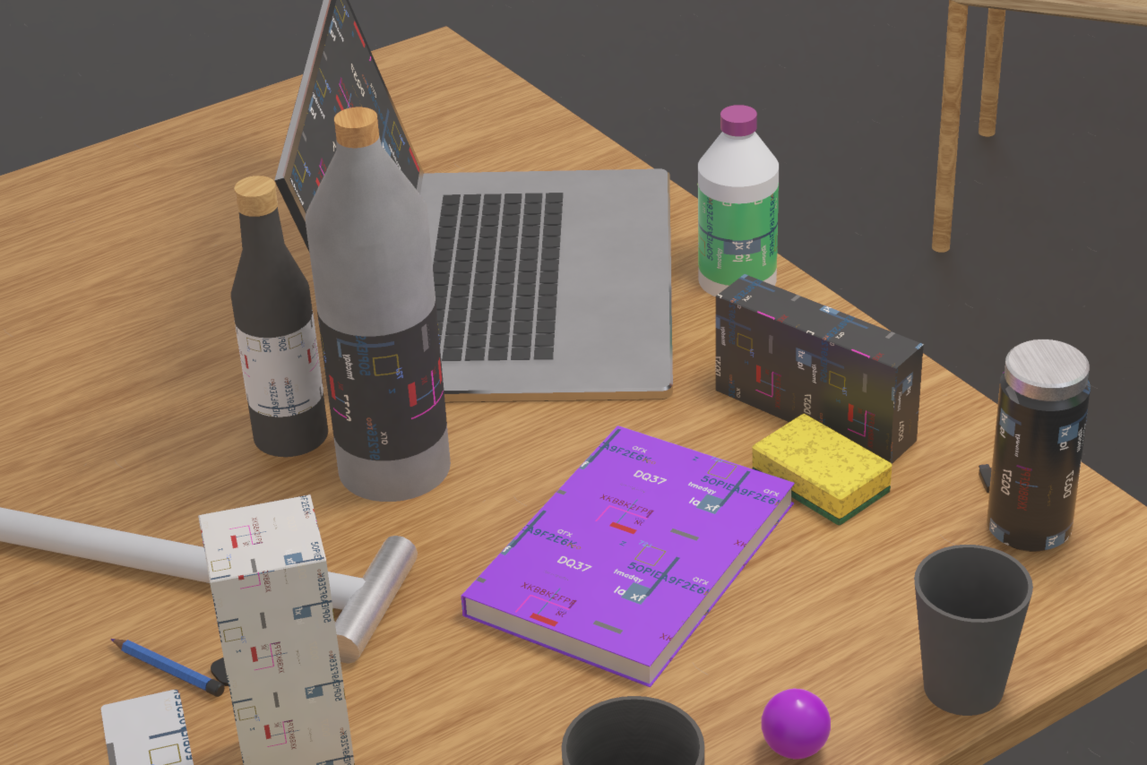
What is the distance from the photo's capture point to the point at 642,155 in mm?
3697

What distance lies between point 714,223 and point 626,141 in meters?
1.93

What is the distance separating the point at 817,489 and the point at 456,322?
1.243 feet

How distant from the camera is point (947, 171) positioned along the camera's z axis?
10.926ft

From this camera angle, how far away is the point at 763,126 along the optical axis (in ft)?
12.34

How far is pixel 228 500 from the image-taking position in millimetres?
1670

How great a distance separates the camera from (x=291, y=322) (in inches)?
64.65

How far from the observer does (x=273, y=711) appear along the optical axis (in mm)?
1365

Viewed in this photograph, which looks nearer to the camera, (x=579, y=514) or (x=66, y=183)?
(x=579, y=514)

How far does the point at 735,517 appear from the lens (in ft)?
5.25

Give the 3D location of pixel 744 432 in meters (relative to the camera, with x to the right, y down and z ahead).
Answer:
(0.135, 0.039, 1.715)

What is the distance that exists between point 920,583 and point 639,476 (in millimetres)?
282

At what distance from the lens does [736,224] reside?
5.968 feet

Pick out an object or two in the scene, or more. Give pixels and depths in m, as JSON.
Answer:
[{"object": "box", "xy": [278, 633], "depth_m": 1.329}, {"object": "bottle", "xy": [377, 319], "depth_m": 1.562}]

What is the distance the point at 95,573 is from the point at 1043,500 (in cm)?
69.6

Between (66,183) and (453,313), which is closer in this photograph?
(453,313)

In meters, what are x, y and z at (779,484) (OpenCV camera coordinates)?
(0.155, 0.076, 1.628)
